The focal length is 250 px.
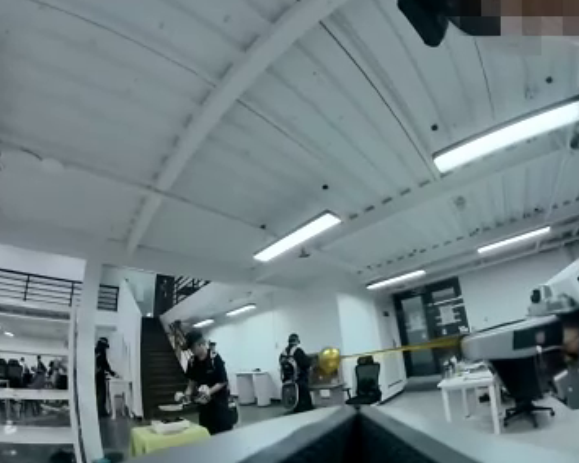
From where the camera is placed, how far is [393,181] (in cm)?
241.5

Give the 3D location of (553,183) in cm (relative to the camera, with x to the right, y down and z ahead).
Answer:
(331.2, -87.6, 212.5)

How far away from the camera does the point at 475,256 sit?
12.017 ft

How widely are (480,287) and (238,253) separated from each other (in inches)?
175.32

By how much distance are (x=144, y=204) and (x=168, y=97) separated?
1.33m

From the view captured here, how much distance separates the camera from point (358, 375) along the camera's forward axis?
3.57 m

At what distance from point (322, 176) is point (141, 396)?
4934mm

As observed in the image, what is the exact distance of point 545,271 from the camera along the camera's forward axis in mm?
3105

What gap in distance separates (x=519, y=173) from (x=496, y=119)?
107.6 centimetres

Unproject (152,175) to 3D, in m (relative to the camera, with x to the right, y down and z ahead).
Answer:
(-1.231, -0.531, 2.237)

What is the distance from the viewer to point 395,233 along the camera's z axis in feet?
11.44

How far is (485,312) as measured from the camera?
11.498ft

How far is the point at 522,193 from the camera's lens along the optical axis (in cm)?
239.6

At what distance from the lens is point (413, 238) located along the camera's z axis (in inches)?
142.32

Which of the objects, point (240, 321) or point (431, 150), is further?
point (240, 321)

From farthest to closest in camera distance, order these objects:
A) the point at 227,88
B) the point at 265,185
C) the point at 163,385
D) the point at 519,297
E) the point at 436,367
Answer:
the point at 163,385, the point at 436,367, the point at 519,297, the point at 265,185, the point at 227,88

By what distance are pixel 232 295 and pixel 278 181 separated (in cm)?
296.1

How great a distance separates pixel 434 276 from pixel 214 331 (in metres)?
4.99

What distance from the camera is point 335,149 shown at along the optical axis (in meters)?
2.08

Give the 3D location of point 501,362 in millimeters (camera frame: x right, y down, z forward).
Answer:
(209, 125, 163)

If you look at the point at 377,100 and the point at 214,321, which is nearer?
the point at 377,100

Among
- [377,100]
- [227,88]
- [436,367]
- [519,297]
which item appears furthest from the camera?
[436,367]

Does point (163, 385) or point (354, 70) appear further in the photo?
point (163, 385)
